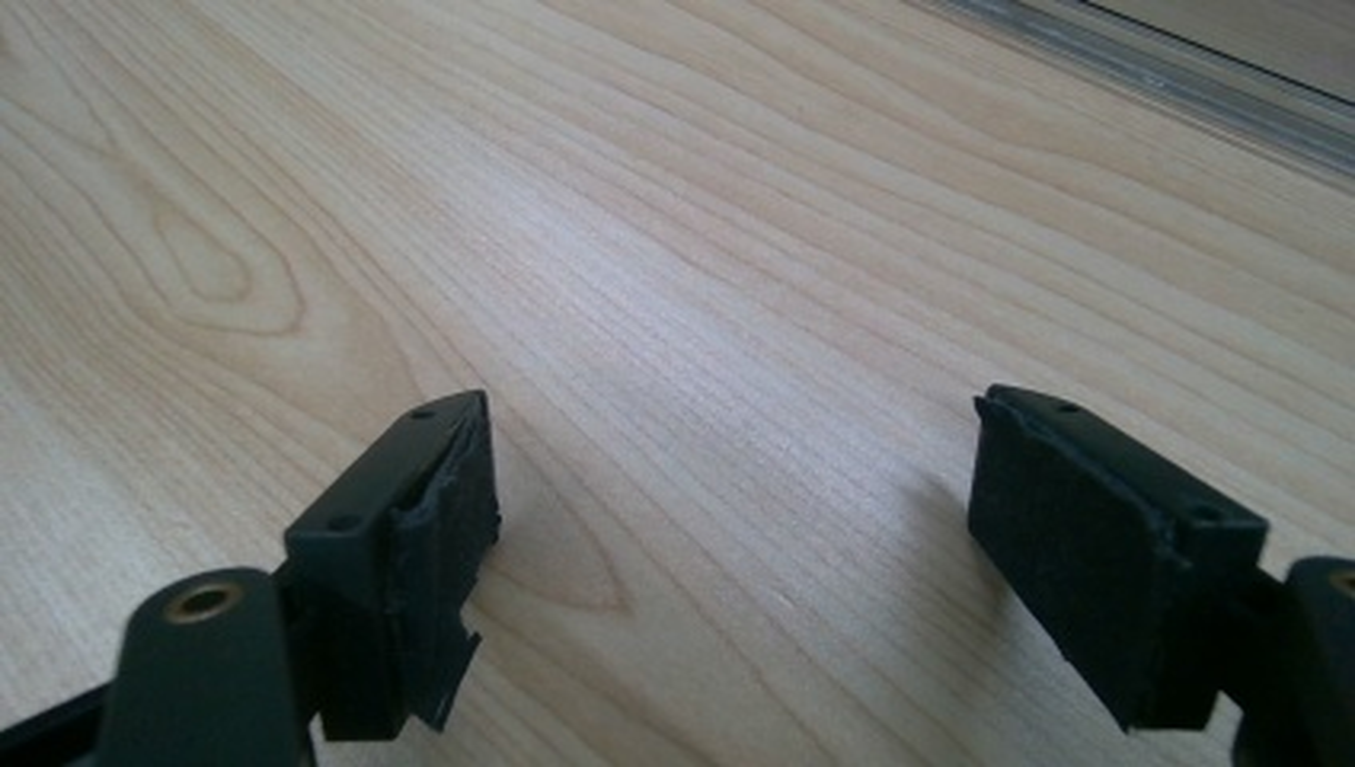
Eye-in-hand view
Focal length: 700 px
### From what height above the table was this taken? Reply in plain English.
The camera is at 10.3cm.

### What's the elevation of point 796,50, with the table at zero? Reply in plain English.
It's 0.0cm up.

